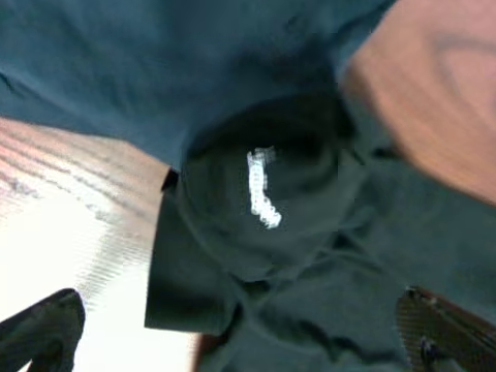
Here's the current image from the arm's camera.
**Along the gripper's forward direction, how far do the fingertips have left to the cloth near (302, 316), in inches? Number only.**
6.9

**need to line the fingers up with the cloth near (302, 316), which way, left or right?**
right

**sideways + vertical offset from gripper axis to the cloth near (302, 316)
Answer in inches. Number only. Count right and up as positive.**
(2.4, -7.6)

